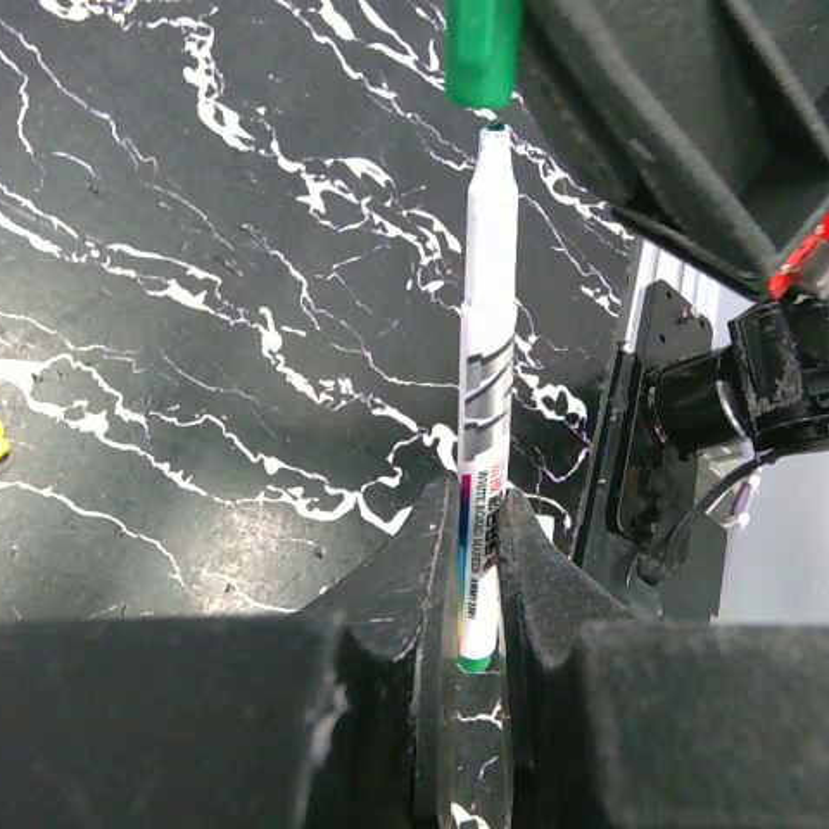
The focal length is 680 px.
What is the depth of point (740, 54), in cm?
11.3
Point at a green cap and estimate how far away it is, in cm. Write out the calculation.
Location: (489, 87)
Opposite edges: (446, 54), (517, 54)
Apparent size = 517 - 446 = 71 px
Real size ≈ 1.0 cm
Distance = focal length · real size / apparent size = 680 · 1.0 / 71 = 9.6 cm
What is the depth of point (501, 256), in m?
0.122
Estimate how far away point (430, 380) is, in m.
0.351
